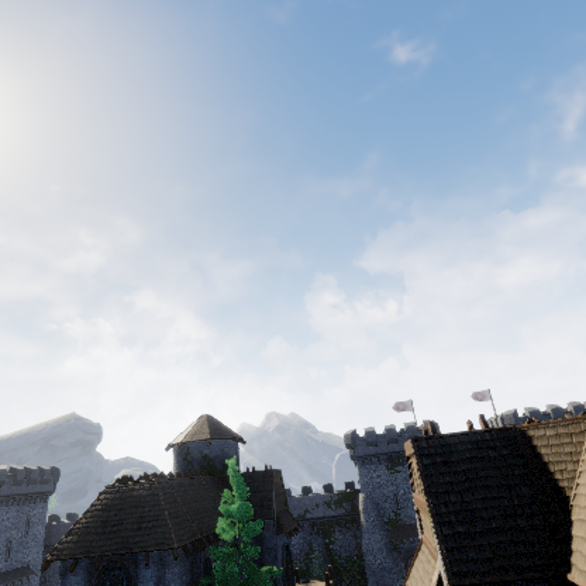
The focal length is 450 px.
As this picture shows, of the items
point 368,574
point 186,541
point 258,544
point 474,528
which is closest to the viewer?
point 474,528

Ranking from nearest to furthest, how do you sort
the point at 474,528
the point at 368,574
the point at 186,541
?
the point at 474,528
the point at 186,541
the point at 368,574

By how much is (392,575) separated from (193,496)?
3481 centimetres

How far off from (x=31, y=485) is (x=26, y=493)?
1244 millimetres

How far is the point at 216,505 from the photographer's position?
107 feet

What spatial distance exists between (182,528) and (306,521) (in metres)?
39.0

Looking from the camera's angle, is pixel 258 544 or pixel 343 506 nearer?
pixel 258 544

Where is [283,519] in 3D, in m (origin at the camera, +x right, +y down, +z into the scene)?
(-0.79, 17.30, 36.52)

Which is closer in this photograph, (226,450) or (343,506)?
(226,450)

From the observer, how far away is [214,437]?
37.7m

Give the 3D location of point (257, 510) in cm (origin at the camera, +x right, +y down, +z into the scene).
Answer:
(-273, 1594, 3485)

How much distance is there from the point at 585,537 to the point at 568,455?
230cm

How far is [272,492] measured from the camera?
35.7 m

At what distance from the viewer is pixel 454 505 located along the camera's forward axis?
1230 cm

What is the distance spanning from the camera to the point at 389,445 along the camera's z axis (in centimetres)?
5858

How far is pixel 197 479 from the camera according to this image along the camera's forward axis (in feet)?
108

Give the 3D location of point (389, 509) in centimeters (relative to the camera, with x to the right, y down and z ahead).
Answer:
(1143, 2560, 5674)

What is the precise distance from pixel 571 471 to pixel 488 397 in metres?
60.3

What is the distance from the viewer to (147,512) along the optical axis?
2517 centimetres

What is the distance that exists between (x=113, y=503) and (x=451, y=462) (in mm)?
20454

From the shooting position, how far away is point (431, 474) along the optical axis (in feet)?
42.9

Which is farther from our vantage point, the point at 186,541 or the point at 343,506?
the point at 343,506

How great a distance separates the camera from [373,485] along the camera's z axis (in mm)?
57820
